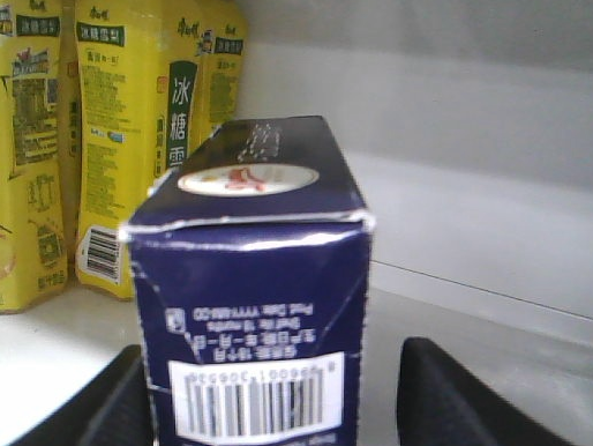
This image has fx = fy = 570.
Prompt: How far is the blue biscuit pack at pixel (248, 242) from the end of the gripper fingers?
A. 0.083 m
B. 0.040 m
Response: B. 0.040 m

